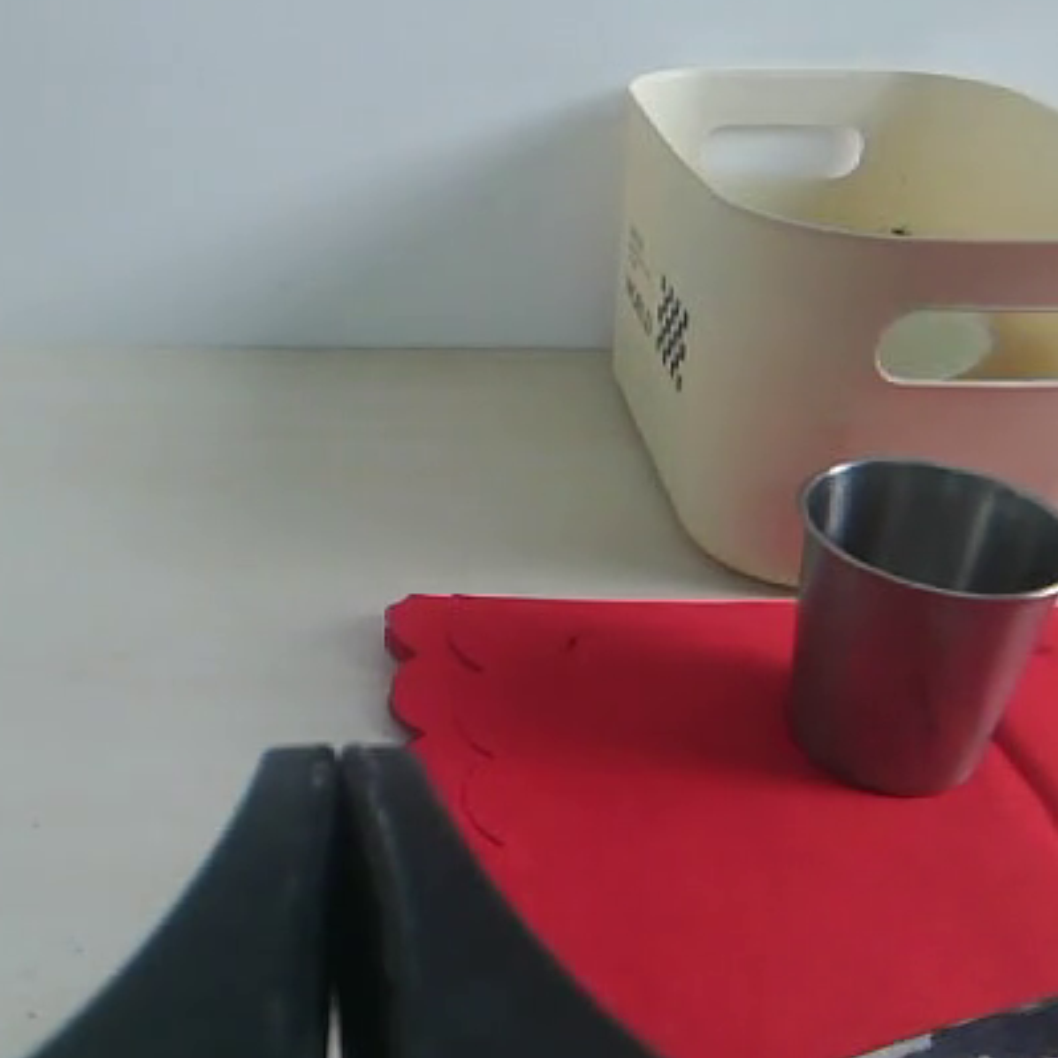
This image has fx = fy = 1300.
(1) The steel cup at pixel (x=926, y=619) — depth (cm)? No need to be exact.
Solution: 34
